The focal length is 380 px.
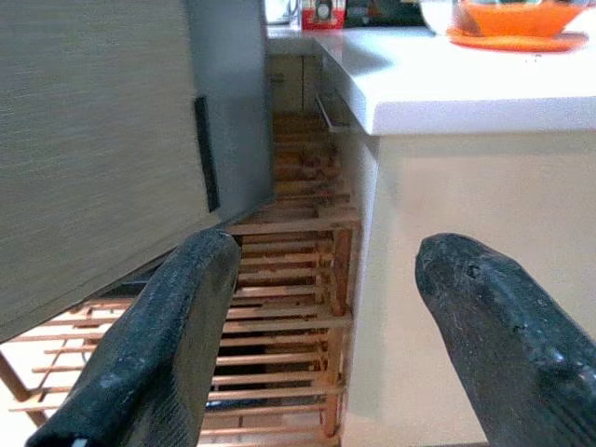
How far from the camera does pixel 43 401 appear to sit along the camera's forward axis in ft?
2.431

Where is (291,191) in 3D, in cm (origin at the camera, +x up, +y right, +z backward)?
(3.8, -0.9, -52.3)

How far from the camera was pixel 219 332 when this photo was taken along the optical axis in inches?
3.53

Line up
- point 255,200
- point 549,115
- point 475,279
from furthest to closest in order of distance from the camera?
point 255,200 → point 549,115 → point 475,279

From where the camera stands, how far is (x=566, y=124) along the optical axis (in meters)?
0.353

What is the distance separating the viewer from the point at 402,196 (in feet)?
1.365

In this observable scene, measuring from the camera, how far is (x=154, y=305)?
6.5cm

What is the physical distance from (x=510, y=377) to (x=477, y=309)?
13 mm

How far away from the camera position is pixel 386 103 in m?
0.349

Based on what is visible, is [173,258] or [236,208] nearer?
[173,258]

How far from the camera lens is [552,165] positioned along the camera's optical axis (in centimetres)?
38.9

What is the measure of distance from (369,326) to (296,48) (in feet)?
1.902

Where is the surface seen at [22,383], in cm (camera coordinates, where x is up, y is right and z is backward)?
(-31.7, -53.2, -72.3)

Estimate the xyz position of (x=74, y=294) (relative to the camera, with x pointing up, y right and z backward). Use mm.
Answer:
(-57, -169, -283)

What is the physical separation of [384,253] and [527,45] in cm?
38.0

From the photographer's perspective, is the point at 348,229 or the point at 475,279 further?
the point at 348,229

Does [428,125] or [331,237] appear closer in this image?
[428,125]

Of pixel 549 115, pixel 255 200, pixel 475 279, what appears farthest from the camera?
pixel 255 200

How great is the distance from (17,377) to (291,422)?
0.565 meters

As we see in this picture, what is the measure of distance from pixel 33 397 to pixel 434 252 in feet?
3.019

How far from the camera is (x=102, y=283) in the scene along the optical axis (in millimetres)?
296

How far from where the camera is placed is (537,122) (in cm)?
35.3

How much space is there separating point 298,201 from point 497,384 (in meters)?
0.447
